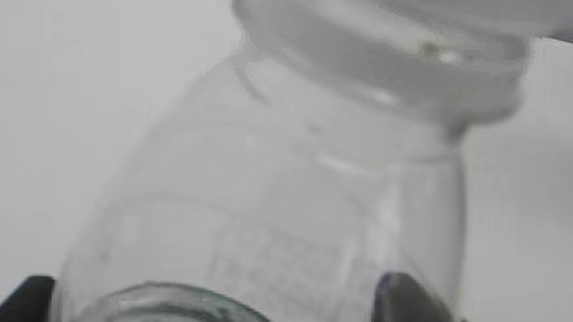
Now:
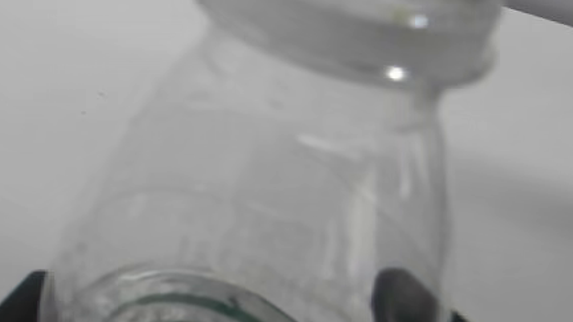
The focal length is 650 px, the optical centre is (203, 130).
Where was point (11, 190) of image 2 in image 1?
out of view
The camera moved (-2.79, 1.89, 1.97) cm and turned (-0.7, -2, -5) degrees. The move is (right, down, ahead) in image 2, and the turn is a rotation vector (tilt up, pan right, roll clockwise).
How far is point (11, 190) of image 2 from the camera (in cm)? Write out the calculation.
Same point in image 1: out of view, so can't triangulate
Depth by eye ≈ 23.2 cm
